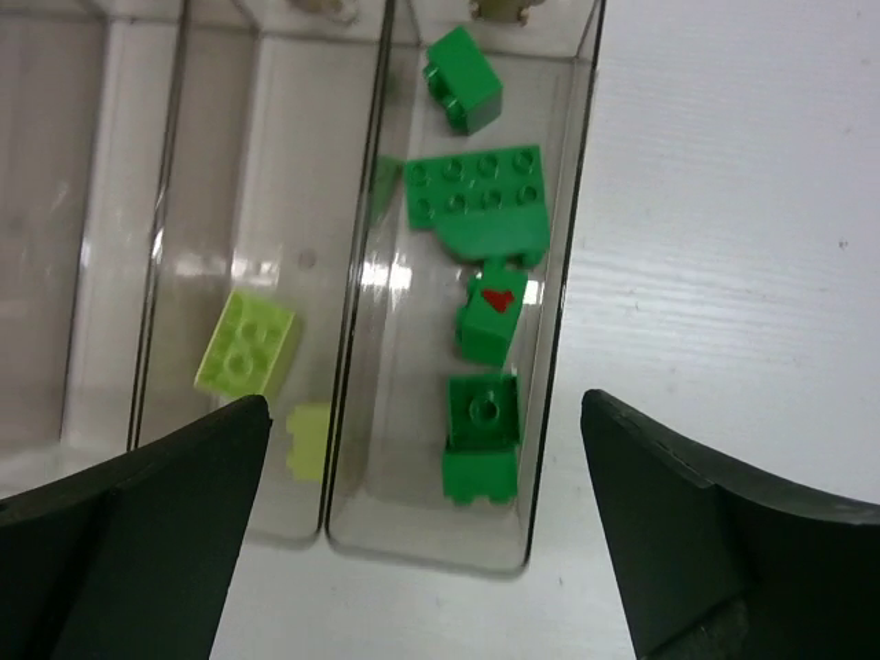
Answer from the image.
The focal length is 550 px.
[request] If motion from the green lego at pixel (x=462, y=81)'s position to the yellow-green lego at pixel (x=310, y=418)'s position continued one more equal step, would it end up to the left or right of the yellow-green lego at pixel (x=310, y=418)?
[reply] left
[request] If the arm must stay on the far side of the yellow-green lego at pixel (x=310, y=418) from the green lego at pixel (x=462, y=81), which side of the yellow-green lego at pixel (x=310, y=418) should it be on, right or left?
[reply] left
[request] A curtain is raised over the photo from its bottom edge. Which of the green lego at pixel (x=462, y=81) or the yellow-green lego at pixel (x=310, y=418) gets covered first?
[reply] the yellow-green lego
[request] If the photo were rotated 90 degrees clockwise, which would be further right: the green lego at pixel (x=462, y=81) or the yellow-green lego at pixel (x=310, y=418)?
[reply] the green lego
